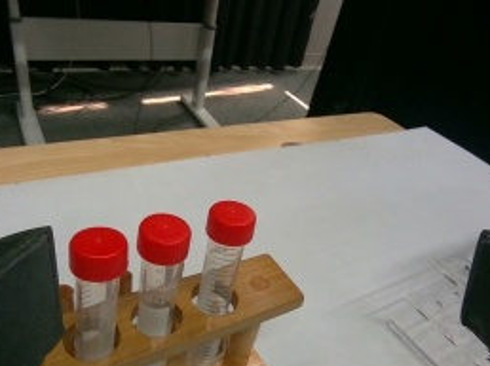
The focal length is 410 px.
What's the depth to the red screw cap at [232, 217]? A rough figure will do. roughly 18 cm
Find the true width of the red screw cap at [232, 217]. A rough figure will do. roughly 2 cm
